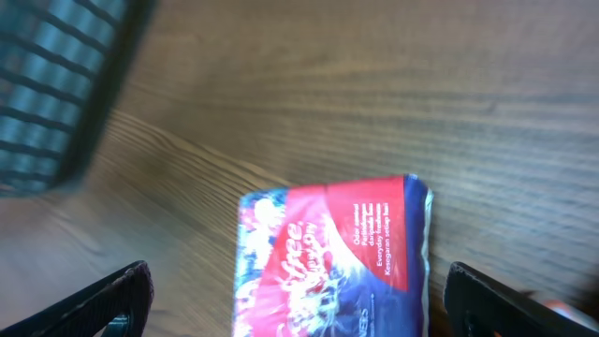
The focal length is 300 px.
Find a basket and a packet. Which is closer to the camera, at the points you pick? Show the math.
Basket: at (56, 84), depth ≈ 34.5 cm
Packet: at (333, 253), depth ≈ 17.5 cm
Compare the depths: 17.5 < 34.5
Closer to the camera: packet
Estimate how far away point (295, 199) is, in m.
0.196
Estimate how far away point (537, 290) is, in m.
0.175
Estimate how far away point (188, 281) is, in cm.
29.2
